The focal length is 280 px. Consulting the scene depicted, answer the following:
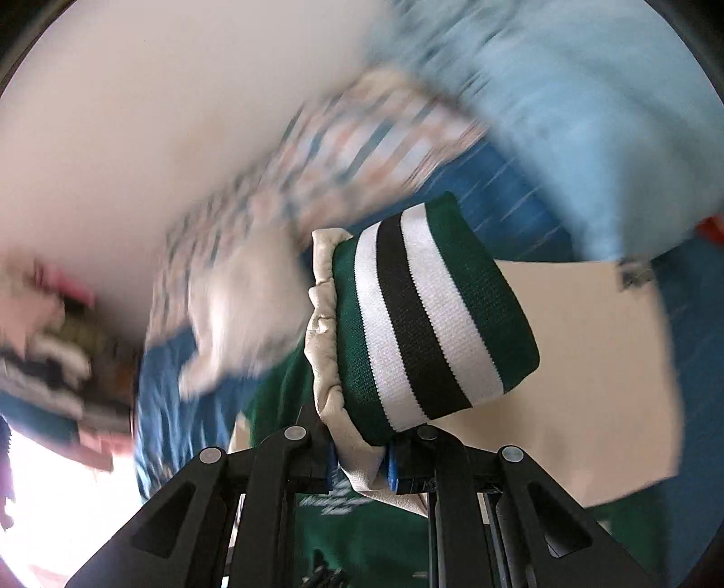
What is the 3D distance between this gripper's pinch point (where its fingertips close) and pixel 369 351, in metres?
0.063

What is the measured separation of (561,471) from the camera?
0.109 m

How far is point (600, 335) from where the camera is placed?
0.416 ft

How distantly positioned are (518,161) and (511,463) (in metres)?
0.251

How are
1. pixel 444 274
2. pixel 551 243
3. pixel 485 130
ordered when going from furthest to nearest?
1. pixel 485 130
2. pixel 551 243
3. pixel 444 274

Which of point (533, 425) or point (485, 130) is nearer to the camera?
point (533, 425)

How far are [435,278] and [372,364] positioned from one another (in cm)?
2.7

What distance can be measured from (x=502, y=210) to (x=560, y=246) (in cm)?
5.7

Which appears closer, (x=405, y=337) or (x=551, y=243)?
(x=405, y=337)

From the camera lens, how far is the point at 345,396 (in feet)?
0.246

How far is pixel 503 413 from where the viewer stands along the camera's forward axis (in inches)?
5.56

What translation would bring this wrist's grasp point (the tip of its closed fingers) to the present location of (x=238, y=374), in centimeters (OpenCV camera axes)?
(-12.1, 3.0, 11.7)

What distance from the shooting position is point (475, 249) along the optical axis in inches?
2.53

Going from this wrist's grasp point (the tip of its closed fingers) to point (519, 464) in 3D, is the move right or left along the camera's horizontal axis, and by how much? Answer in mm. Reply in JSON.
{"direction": "right", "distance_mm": 40}

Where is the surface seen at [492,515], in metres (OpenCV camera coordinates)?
(0.034, 0.055, 0.052)

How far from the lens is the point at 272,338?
24.2 cm

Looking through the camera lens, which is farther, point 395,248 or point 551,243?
point 551,243

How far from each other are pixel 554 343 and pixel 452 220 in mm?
126

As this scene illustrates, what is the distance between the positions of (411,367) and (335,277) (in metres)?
0.045

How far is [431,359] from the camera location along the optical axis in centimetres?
6.2

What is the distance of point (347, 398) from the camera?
7.4cm

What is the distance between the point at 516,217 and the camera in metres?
0.188

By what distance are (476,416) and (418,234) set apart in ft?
0.411

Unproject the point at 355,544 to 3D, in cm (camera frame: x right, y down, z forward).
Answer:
(-0.5, 17.1, 14.5)

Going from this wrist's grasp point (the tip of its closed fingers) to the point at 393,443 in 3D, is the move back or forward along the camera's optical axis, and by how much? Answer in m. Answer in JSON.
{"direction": "back", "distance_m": 0.056}

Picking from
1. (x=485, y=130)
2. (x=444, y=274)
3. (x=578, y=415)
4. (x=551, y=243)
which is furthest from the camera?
(x=485, y=130)

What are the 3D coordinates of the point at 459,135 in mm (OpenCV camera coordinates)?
(104, -183, 247)
